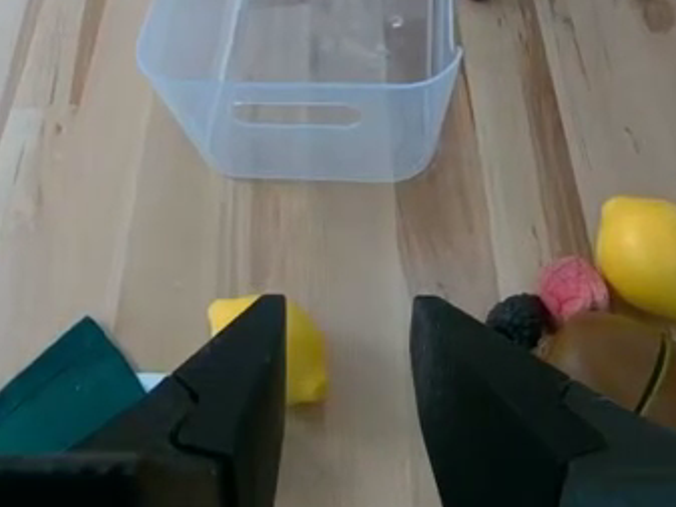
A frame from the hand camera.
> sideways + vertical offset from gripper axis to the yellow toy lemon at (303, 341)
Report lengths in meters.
0.010 to the left, 0.084 down
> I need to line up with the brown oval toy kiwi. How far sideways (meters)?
0.105 to the right
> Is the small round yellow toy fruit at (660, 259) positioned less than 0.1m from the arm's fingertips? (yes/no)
no
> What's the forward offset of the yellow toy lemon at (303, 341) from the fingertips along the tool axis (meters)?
0.137
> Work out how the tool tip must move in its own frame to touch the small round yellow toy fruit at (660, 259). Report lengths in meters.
0.133 to the right, 0.049 down, 0.141 forward
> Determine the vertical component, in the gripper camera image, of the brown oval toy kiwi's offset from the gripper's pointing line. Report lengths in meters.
0.072 down
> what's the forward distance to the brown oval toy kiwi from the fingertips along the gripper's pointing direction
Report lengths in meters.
0.105
